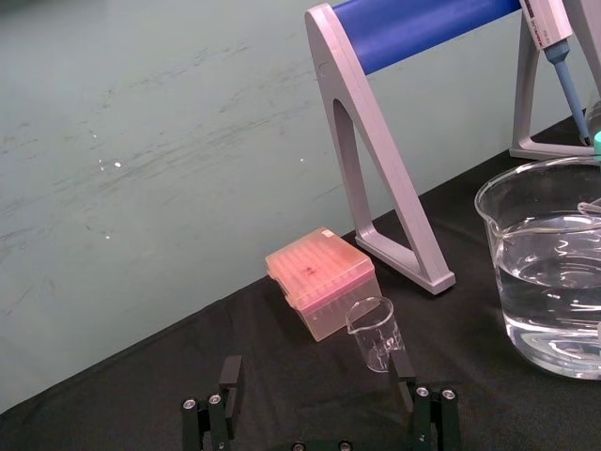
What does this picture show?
A robot gripper's view of a black-covered surface holding a small clear beaker, a pinkish plastic box, a large glass beaker of clear liquid, and a stand with a pipette hanging from it.

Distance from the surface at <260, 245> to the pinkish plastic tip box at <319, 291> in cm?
42.5

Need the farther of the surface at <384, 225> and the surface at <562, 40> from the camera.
surface at <384, 225>

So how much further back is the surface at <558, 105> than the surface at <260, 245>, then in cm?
12.0

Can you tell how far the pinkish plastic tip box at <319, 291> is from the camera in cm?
30.7

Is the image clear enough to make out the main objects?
Yes, the main objects are reasonably sharp and evenly lit.

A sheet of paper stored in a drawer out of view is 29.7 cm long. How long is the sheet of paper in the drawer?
29.7 cm

